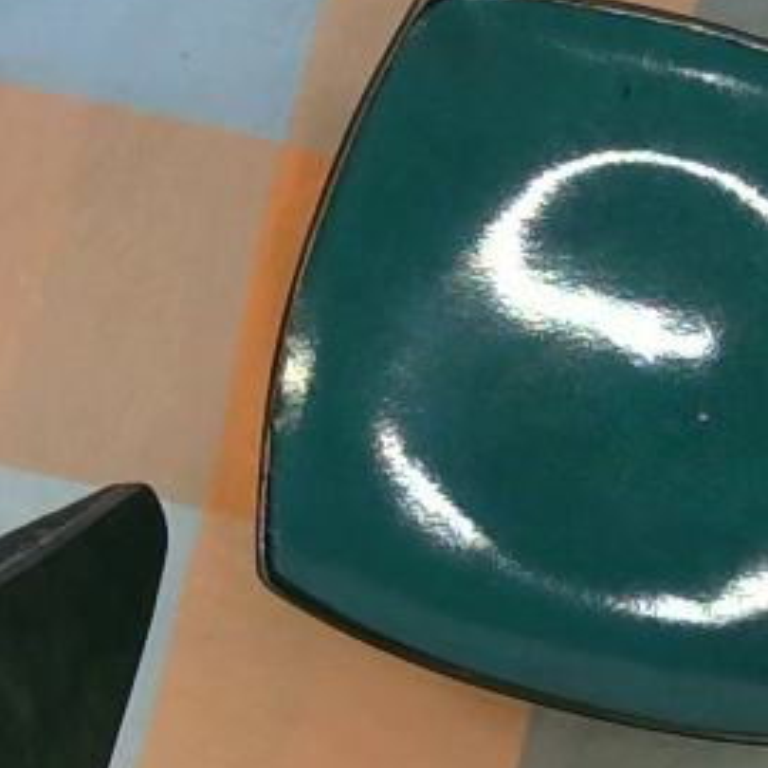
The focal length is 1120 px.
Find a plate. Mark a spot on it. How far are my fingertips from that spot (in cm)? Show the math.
Where the fingertips would meet: pixel (489, 512), depth ≈ 14.9 cm
Plate: pixel (630, 368), depth ≈ 29.3 cm
Forward = object depth - fingertip depth = 29.3 - 14.9 = 14.4 cm
Right of the fingertips ≈ 3.1 cm
Down from the fingertips ≈ -2.1 cm
Distance = sqrt(forward^2 + right^2 + down^2) = sqrt(14.4^2 + 3.1^2 + (-2.1)^2) = 14.9 cm
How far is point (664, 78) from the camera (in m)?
0.293
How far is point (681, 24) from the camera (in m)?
0.295
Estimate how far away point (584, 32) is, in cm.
29.3
